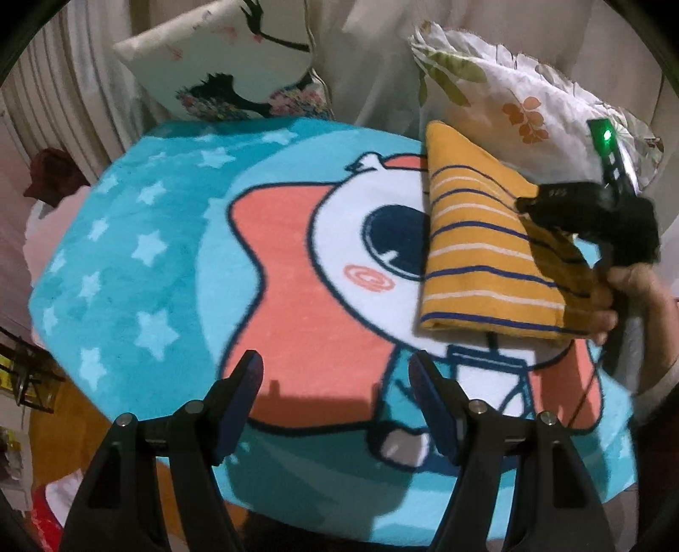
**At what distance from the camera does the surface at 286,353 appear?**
Roughly 20.9 centimetres from the viewpoint.

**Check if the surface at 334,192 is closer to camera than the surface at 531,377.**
no

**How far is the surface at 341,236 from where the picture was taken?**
26.5 centimetres, roughly.

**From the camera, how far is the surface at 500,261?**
The depth is 19.3 centimetres.

